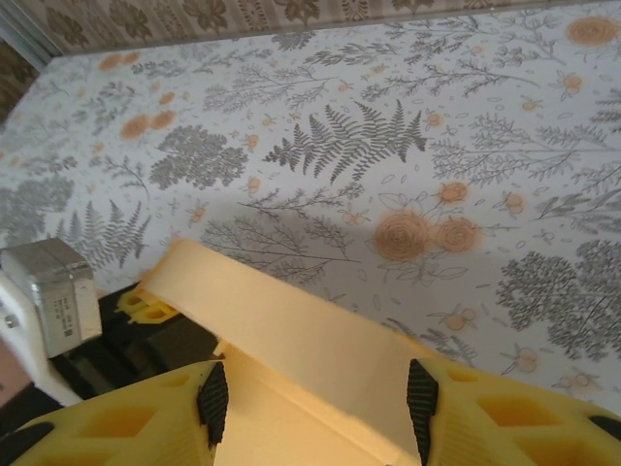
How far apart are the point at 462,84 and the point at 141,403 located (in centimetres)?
37.8

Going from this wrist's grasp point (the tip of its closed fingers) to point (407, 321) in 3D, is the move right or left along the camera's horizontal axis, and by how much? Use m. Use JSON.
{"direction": "right", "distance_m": 0.066}

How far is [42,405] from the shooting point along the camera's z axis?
0.605ft

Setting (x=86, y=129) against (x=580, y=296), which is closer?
(x=580, y=296)

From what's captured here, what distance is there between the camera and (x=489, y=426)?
6.0 centimetres

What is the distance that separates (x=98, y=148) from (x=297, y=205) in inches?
11.80

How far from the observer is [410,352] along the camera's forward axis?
15.2 centimetres

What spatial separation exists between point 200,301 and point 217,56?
408 mm

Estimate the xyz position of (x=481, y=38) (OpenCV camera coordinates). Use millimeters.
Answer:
(170, -196, 379)

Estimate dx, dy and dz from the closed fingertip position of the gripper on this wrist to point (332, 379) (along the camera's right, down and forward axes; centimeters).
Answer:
(0.6, 2.3, 5.8)

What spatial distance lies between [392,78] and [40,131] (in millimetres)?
495

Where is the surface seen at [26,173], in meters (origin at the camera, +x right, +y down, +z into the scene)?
(-0.379, -0.079, 0.496)

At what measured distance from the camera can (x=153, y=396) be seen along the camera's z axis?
0.071 m

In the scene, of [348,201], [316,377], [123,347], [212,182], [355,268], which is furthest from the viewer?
[212,182]

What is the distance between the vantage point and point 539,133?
31.0cm

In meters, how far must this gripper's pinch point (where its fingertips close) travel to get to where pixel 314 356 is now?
0.066

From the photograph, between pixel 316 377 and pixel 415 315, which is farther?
pixel 415 315

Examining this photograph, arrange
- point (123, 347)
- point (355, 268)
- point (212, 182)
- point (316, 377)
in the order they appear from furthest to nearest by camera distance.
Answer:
point (212, 182), point (355, 268), point (123, 347), point (316, 377)

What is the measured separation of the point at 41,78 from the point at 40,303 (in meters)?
0.639

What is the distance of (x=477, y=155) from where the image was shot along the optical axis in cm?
31.7

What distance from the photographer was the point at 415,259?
290 mm

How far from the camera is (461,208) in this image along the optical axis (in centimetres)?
29.9

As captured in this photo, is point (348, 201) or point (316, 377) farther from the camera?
point (348, 201)

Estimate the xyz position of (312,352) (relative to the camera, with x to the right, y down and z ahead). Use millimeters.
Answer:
(0, 50, 159)

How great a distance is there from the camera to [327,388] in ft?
0.491

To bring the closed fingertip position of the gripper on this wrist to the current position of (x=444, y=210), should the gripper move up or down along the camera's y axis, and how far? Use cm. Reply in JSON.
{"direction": "up", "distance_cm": 5.4}

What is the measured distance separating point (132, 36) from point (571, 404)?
0.721 meters
